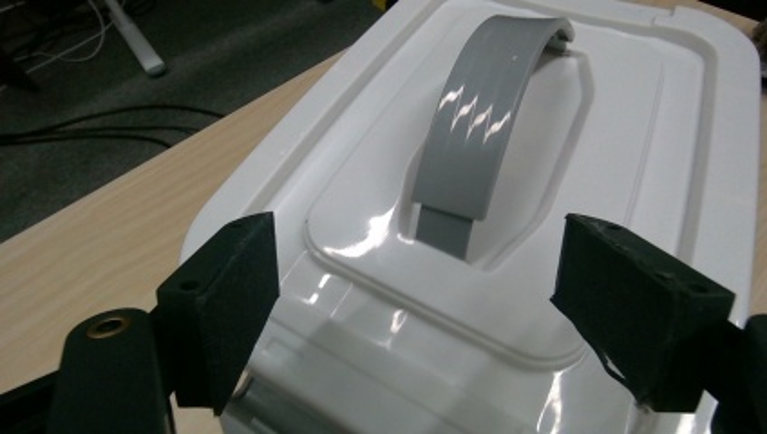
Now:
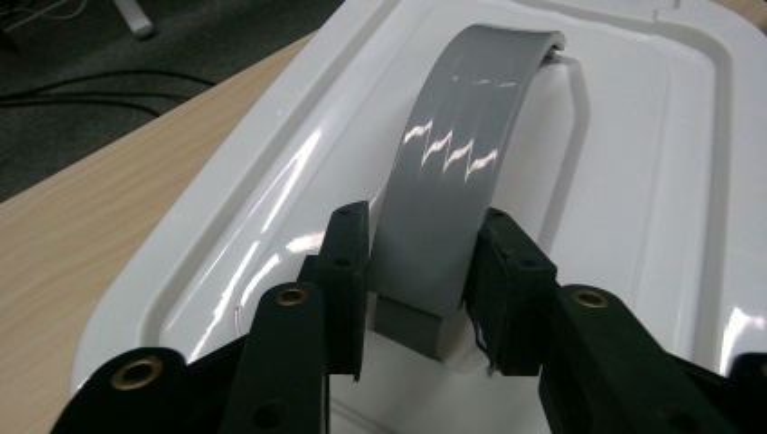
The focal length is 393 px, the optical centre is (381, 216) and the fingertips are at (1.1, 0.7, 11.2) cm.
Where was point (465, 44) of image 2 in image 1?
[488, 29]
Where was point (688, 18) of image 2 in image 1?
[681, 23]
